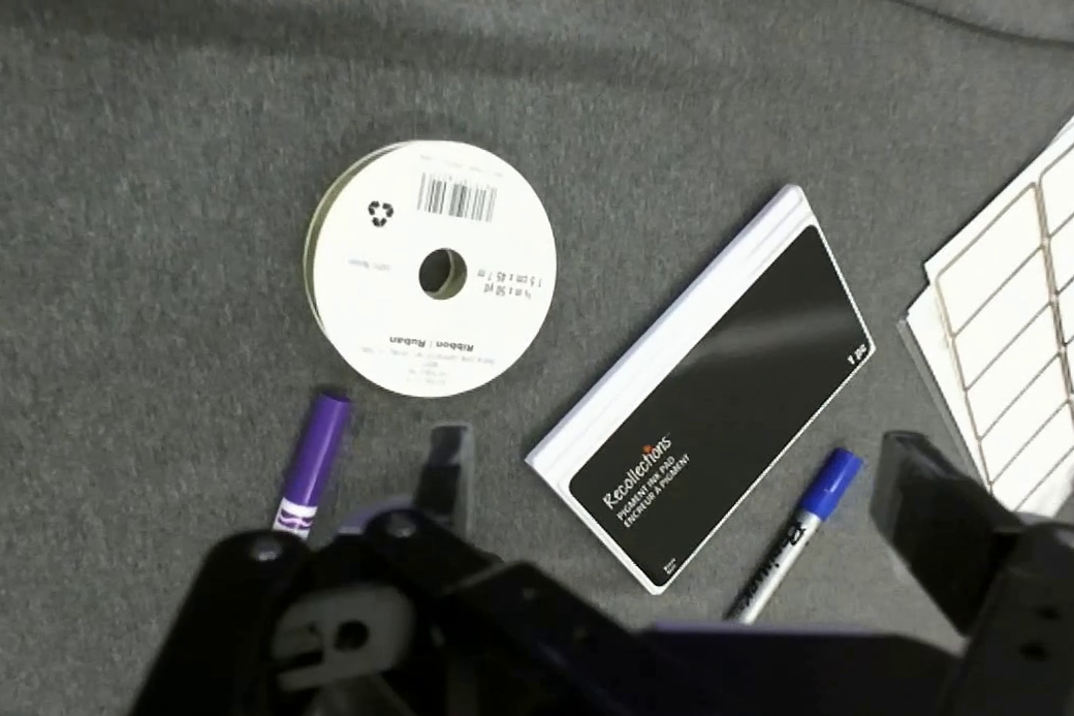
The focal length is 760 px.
Width across the tape at (436, 331), please. In millimeters, please. Leave out the unit.
Answer: 102
I want to know how far the tape at (436, 331) is from the camera. In millimeters, please. Leave out the unit.
Answer: 306
